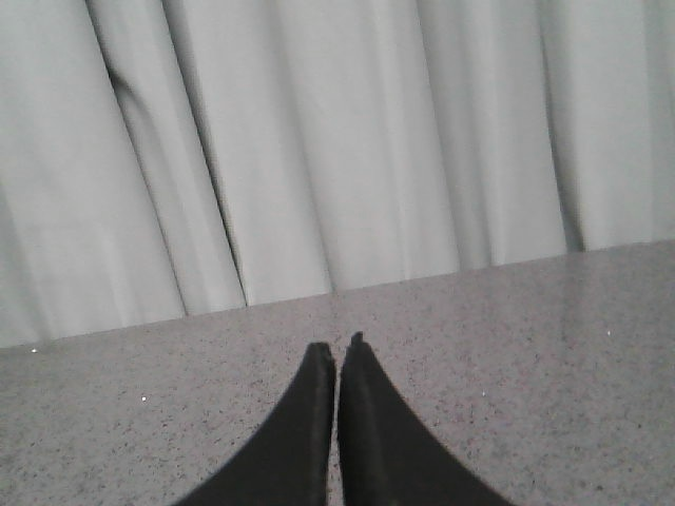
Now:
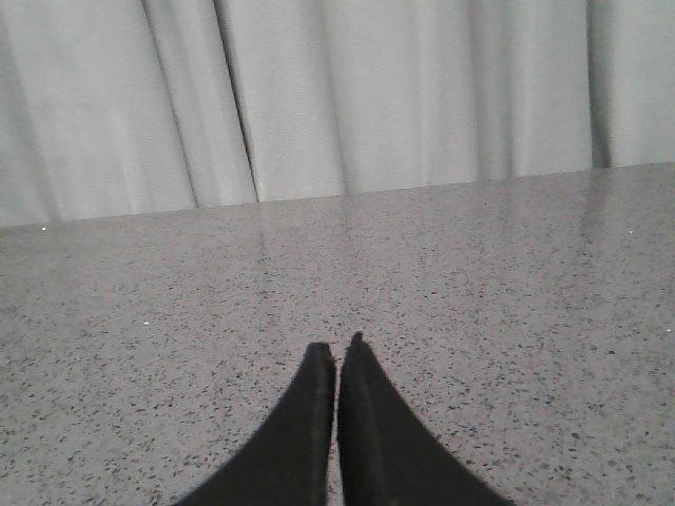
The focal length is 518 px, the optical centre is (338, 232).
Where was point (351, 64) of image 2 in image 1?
[329, 169]
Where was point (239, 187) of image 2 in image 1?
[228, 292]
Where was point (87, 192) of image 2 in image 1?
[76, 308]
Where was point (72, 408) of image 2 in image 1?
out of view
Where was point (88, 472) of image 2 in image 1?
out of view
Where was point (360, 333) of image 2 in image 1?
hidden
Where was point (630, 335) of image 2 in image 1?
[616, 465]
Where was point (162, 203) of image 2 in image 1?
[152, 315]
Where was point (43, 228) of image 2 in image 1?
[33, 348]
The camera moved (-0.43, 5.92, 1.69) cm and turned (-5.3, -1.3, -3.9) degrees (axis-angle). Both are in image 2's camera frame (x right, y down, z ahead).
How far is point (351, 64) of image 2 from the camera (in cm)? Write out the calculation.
Match in image 1: (329, 169)
Lens distortion: small
Corrected for the turn = (329, 169) rotated by (5.3, 1.3, 3.9) degrees = (347, 120)
Parallax in y = 120 − 64 = 56 px
Pixels from centre = 120 − 232 = -112 px
Depth = (focal length × move down − pixels from centre × move ahead) ÷ parallax = (518 × 5.92 − (-112) × 1.69) ÷ 56 = (3066.56 − (-189.28)) ÷ 56 = 3255.84 ÷ 56 = 58.1 cm
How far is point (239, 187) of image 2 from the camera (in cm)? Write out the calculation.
Match in image 1: (228, 292)
Lens distortion: small
Corrected for the turn = (228, 292) rotated by (5.3, 1.3, 3.9) degrees = (239, 237)
Parallax in y = 237 − 187 = 50 px
Pixels from centre = 237 − 232 = 5 px
Depth = (focal length × move down − pixels from centre × move ahead) ÷ parallax = (518 × 5.92 − 5 × 1.69) ÷ 50 = (3066.56 − 8.45) ÷ 50 = 3058.11 ÷ 50 = 61.2 cm
